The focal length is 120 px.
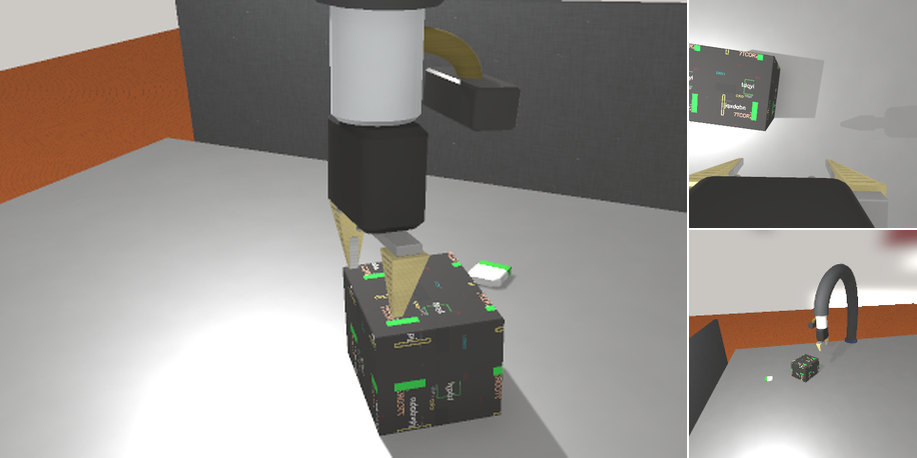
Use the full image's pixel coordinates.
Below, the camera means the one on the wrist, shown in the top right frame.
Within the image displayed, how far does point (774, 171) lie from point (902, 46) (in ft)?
1.102

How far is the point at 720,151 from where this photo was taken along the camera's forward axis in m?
0.234

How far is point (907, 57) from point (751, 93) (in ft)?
0.917

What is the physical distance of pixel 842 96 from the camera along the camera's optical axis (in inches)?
9.35

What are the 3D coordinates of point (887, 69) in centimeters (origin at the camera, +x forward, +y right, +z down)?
(23.6, 15.5, -8.4)

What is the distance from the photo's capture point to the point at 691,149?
227 mm

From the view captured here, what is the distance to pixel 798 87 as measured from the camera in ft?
0.742

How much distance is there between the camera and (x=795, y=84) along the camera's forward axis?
225mm

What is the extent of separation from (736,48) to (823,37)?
156 mm

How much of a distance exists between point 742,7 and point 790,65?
0.128 meters

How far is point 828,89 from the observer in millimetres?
233

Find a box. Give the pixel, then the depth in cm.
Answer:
[726,87], 13.8 cm

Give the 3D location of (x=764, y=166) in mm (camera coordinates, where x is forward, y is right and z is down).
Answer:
(248, -78, 103)

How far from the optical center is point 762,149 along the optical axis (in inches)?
9.49

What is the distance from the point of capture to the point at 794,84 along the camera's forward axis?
0.225 m
